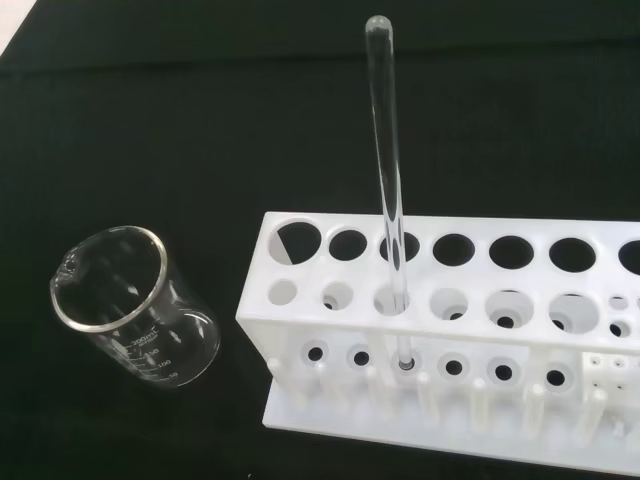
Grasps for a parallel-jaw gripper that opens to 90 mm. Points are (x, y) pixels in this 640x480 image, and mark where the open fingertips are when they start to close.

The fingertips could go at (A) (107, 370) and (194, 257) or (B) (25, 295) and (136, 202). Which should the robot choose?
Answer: A

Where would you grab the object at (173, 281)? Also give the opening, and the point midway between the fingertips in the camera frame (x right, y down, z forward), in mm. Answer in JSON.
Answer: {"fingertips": [[69, 351], [189, 248]], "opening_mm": 90, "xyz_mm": [-115, 35, 368]}

